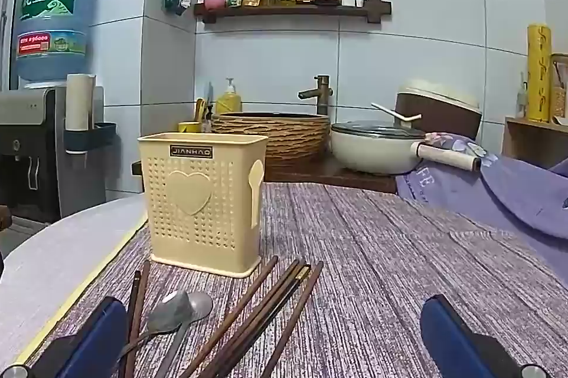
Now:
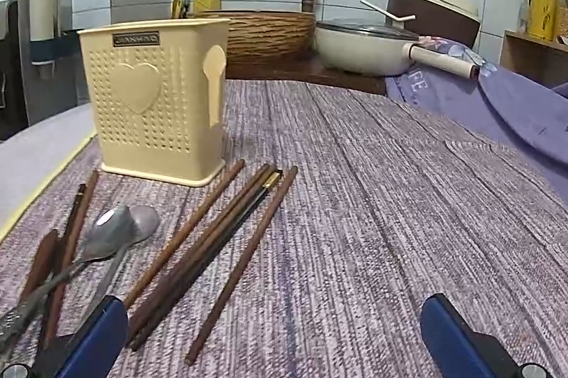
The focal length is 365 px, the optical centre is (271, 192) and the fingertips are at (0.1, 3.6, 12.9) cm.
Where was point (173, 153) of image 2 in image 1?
[219, 249]
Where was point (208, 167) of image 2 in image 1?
[248, 262]
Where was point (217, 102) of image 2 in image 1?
[257, 207]
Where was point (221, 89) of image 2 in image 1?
[259, 196]
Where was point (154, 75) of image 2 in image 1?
[206, 183]
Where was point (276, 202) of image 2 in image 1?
[307, 291]
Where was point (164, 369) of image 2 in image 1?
out of view
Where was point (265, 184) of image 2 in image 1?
[297, 277]
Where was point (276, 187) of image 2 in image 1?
[306, 279]
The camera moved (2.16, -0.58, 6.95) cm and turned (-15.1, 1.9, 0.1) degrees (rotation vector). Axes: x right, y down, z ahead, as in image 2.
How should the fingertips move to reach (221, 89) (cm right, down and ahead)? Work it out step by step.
Match in image 1: (259, 196)
Lens distortion: too large to triangulate
Depth ~ 34.6 cm
Right of the camera ~ -4.9 cm
Down from the camera ~ -10.2 cm
From the fingertips = (right, down, depth) - fingertips = (-4.9, -10.2, 34.6) - (0.1, 3.6, 12.9) = (-5.0, -13.8, 21.7) cm
Would the fingertips close on that exact spot? no
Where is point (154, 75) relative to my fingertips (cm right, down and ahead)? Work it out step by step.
Match in image 1: (206, 183)
Lens distortion: too large to triangulate
Depth ~ 30.0 cm
Right of the camera ~ -10.4 cm
Down from the camera ~ -10.4 cm
From the fingertips = (right, down, depth) - fingertips = (-10.4, -10.4, 30.0) - (0.1, 3.6, 12.9) = (-10.5, -14.0, 17.1) cm
Would the fingertips close on that exact spot? no
